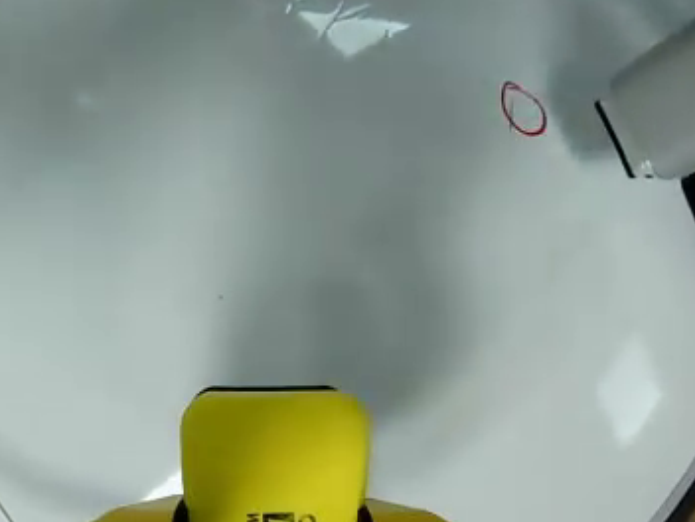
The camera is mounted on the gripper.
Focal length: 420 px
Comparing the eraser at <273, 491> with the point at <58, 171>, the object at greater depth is the point at <58, 171>.
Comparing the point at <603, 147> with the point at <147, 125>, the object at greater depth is the point at <603, 147>.
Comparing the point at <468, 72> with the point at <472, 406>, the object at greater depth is the point at <468, 72>.
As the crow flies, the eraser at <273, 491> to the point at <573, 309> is 0.170 metres.
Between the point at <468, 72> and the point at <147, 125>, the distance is 0.164 metres.
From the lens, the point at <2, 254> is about 0.150 metres away.
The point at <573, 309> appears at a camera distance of 0.187 metres.
